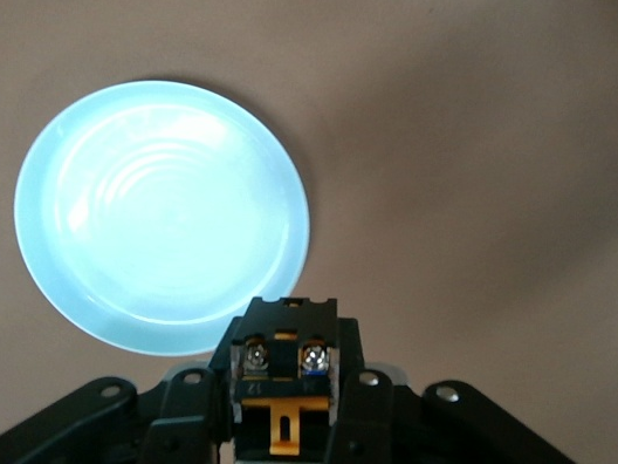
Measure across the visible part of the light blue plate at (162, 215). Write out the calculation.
Physical size ≈ 18.3 cm
Opposite edges: (46, 295), (271, 133)
Size in the image = √((271 − 46)² + (295 − 133)²) = 277 px
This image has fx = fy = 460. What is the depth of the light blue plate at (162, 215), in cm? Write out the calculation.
Depth = focal length × physical size / size in the image = 460 × 18.3 / 277 = 30.4 cm
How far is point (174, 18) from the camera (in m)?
0.280
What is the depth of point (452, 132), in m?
0.311
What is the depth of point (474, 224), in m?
0.328
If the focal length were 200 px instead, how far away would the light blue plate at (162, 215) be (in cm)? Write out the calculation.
Depth = focal length × physical size / size in the image = 200 × 18.3 / 277 = 13.2 cm
